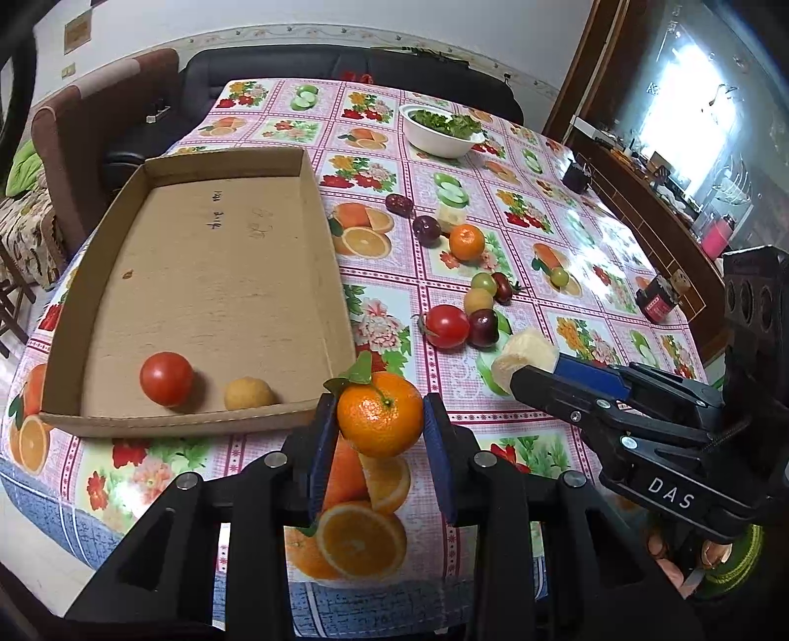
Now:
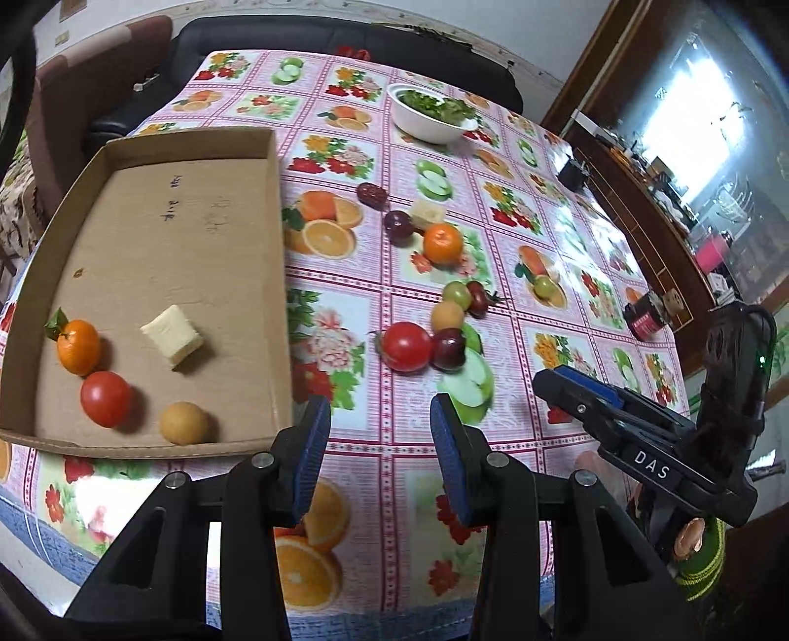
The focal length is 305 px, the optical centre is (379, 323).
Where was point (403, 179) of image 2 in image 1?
[423, 190]
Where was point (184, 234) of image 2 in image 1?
[233, 240]
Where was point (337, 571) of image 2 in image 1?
[400, 534]
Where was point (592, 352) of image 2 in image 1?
[610, 333]
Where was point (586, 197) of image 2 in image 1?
[591, 198]
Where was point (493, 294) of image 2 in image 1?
[515, 284]
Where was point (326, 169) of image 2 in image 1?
[354, 184]
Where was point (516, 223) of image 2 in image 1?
[528, 224]
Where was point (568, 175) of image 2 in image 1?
[572, 178]
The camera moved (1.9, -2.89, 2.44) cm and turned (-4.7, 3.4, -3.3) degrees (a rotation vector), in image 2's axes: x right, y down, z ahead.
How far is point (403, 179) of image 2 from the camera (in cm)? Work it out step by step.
Match in image 1: (423, 190)
Lens distortion: too large to triangulate
Estimated depth ≈ 32.7 cm
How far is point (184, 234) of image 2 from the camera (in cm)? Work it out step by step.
Match in image 1: (233, 240)
Lens distortion: too large to triangulate
Estimated depth ≈ 20.1 cm
